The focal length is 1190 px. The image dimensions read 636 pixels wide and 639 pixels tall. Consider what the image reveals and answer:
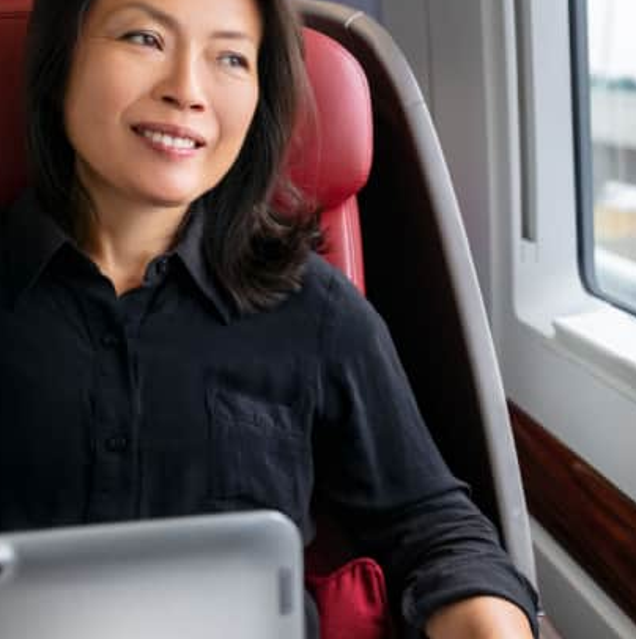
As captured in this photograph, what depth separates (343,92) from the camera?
126cm

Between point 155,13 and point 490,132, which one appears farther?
point 490,132

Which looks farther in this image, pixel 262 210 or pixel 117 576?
pixel 262 210

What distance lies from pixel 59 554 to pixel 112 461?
0.46 meters

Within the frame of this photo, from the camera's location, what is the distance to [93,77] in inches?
41.3

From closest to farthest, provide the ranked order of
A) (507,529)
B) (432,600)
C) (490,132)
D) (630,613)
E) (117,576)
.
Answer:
(117,576) → (432,600) → (507,529) → (630,613) → (490,132)

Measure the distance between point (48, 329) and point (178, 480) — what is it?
0.18 meters

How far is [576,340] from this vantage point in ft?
5.68

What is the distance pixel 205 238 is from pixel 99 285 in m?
0.12

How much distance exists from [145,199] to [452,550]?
42cm

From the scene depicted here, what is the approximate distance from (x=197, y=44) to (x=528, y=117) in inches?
36.9

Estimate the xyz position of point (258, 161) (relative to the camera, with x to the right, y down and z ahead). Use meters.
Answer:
(-0.06, -0.16, 1.19)

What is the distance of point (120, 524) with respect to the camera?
1.95 ft

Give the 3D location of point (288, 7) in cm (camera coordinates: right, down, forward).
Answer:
(-3, -30, 114)

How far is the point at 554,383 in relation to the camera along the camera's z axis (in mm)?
1799

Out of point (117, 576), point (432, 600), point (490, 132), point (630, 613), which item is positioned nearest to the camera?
point (117, 576)

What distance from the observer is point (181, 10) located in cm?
106

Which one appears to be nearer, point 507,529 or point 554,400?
point 507,529

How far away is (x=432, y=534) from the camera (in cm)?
109

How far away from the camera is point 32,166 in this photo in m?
1.13

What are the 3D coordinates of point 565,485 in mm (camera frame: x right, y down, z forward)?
(361, 243, 1762)

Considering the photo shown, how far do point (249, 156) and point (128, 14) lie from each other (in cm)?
20

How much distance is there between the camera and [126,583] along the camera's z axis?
23.6 inches
